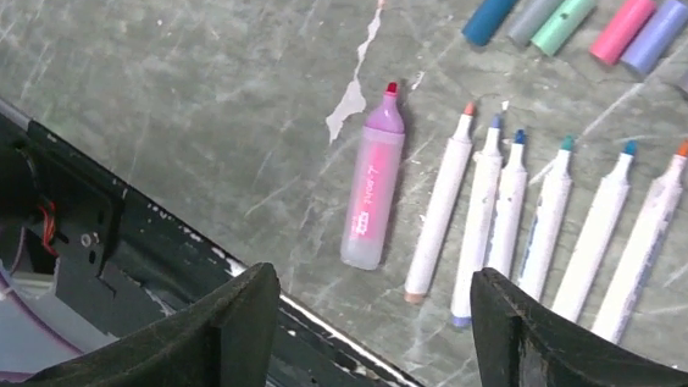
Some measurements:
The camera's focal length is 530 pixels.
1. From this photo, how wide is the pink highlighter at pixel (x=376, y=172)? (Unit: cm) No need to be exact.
I'd put it at 2 cm.
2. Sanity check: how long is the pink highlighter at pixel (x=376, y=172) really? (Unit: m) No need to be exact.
Somewhere around 0.10 m.
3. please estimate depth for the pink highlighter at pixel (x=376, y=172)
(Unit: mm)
279 mm, roughly.
